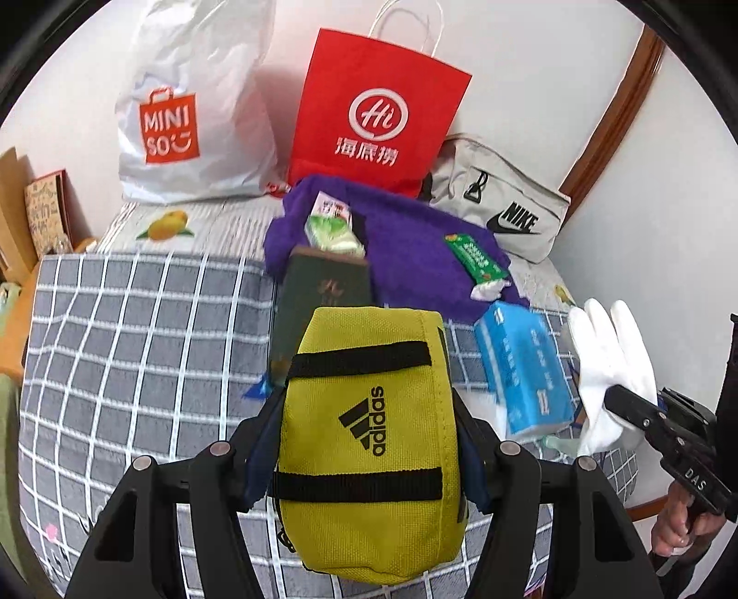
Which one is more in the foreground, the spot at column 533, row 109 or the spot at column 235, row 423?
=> The spot at column 235, row 423.
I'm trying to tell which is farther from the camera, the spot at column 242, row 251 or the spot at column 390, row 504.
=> The spot at column 242, row 251.
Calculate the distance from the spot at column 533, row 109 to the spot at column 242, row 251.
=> About 66.7 cm.
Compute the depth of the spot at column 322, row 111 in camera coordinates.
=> About 32.2 cm.
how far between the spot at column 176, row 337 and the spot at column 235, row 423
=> About 10.1 cm.
